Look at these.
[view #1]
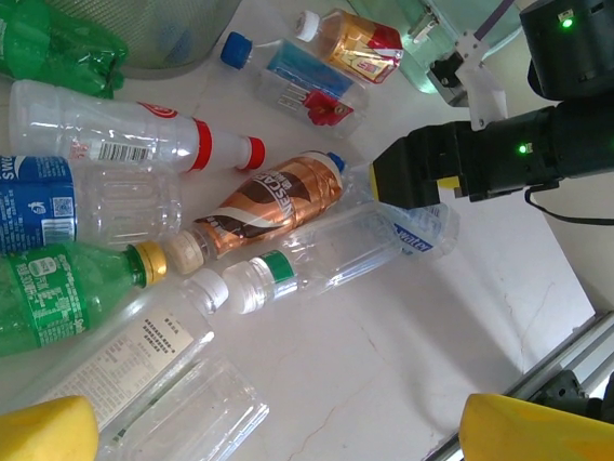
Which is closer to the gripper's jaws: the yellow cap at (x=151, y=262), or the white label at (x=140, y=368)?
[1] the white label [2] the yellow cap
[1]
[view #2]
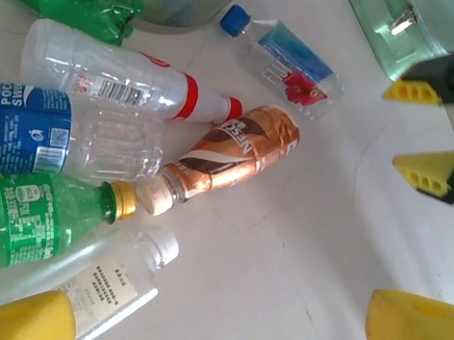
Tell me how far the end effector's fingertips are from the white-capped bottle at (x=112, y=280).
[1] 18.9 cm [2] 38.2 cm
[1]
